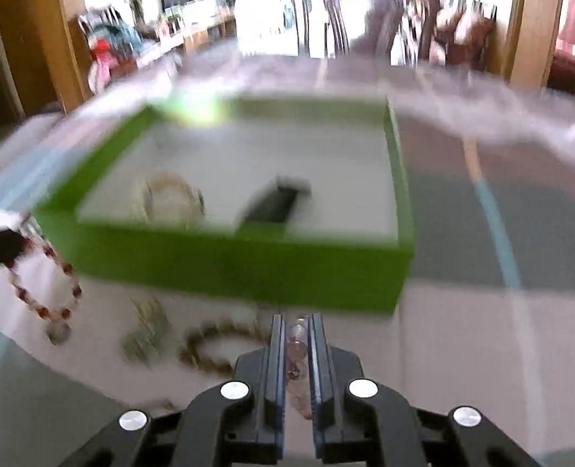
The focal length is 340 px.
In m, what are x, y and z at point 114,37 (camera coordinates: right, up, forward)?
(-1.570, 1.764, 2.358)

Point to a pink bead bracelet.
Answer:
[297,354]

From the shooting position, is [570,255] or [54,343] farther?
[570,255]

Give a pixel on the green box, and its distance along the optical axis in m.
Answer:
[249,261], 0.198 m

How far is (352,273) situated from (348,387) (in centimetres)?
11.9

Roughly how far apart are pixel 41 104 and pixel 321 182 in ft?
13.78

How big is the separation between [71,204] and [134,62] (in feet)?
9.69

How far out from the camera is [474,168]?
0.35 meters

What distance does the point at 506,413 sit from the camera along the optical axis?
15.9 cm

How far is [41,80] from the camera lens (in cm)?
271.6

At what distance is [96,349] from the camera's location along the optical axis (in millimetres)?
209

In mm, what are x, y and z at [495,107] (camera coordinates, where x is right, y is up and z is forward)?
(370, 229, 487)

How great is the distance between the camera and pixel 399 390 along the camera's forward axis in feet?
0.60

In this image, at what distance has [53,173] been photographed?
0.40 metres

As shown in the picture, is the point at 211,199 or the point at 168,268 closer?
the point at 168,268

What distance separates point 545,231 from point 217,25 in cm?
480.0

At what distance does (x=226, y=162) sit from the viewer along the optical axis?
367 mm

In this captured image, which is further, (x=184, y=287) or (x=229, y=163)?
(x=229, y=163)

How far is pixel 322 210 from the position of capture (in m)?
0.30
